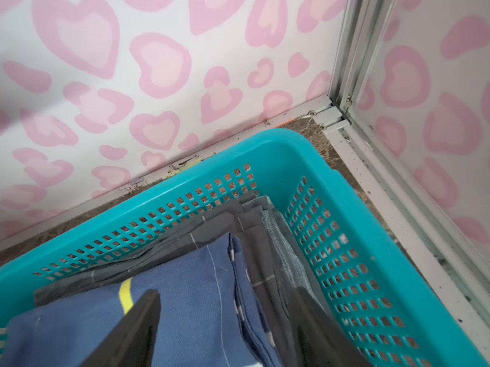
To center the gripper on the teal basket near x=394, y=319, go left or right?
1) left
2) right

2)

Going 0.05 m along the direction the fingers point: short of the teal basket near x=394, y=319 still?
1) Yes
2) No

2)

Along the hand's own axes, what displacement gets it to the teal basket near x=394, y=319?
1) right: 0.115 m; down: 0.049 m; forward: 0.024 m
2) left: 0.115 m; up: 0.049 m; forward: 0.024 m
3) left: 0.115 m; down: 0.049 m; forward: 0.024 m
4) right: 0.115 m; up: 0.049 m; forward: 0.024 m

1)

